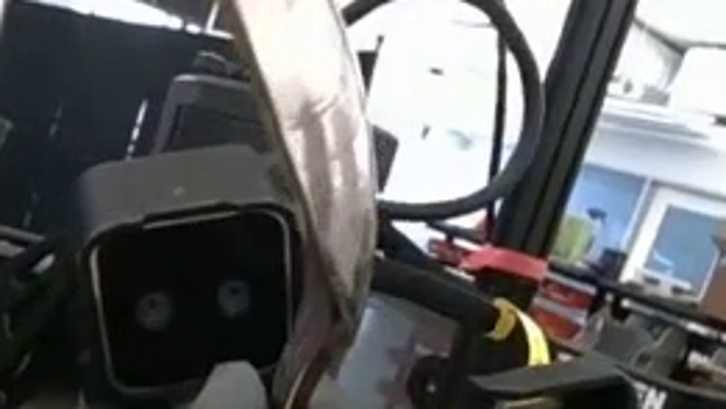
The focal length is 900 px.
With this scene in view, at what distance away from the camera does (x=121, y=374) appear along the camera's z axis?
0.200 meters

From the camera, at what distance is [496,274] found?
57.2cm

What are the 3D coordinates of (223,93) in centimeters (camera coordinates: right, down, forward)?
(-4.2, -3.3, 26.7)

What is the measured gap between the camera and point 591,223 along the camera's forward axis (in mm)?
4099

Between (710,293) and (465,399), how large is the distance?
10.289 feet

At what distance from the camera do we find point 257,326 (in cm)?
21.0

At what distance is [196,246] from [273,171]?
0.090 feet

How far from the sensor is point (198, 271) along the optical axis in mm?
200

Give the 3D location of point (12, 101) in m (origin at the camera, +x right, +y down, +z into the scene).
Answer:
(-1.435, -0.428, 3.528)

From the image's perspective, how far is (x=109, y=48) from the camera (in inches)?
134.95

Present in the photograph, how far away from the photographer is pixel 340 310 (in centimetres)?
9.0

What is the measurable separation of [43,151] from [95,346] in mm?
3462

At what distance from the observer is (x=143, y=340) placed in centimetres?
20.0

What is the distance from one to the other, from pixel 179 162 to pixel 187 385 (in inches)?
2.10

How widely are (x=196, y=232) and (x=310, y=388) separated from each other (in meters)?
0.107

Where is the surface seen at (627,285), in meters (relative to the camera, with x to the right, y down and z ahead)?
(0.902, 0.289, 3.377)

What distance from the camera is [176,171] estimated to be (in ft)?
0.690

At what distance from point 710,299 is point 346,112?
3.259m
